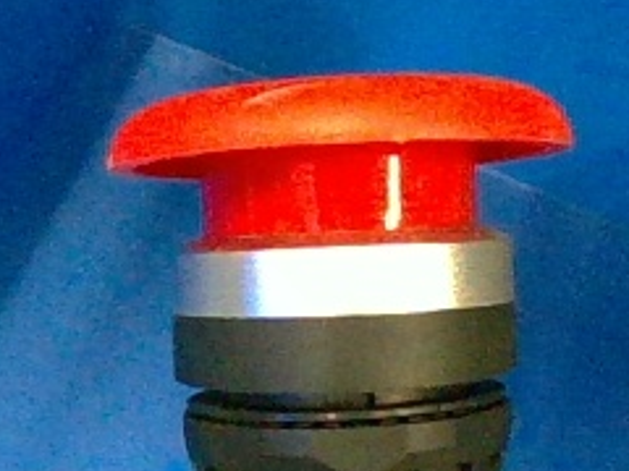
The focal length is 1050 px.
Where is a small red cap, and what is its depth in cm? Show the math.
Position in the image: (331, 160)
Endpoints: (336, 77), (343, 242)
Span in pixels = √((343 − 336)² + (242 − 77)²) = 165 px
Real span ≈ 1.3 cm
Distance from the camera = focal length × real span / span in pixels = 1050 × 1.3 / 165 = 8.3 cm
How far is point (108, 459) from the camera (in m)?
0.391
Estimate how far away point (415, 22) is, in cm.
45.9
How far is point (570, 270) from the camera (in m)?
0.494
